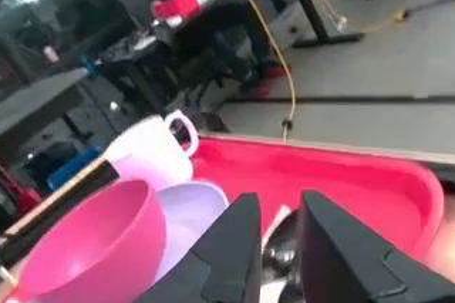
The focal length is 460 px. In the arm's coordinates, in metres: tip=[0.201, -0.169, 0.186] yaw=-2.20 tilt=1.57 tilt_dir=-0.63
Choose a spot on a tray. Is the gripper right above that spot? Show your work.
Tray: pixel (367, 194)
Where the gripper would land: below the image
Offset right in the image ~ 0.028 m
Offset up in the image ~ 0.266 m
Image right, in the arm's axes = (cos(yaw), sin(yaw)) = (cos(-2.20), sin(-2.20)) = (-0.589, -0.808)
Image up, in the arm's axes = (-sin(yaw), cos(yaw)) = (0.808, -0.589)
Move = offset right * image right + offset up * image up = 0.028 * (-0.589, -0.808) + 0.266 * (0.808, -0.589) = (0.198, -0.179) m
Goal = tip + move = (0.201, -0.169) + (0.198, -0.179) = (0.399, -0.348) m
Distance to move = sqrt(0.198**2 + (-0.179)**2) = 0.267 m
Lined up (within 0.02 m)? 0.267 >= 0.02, so no
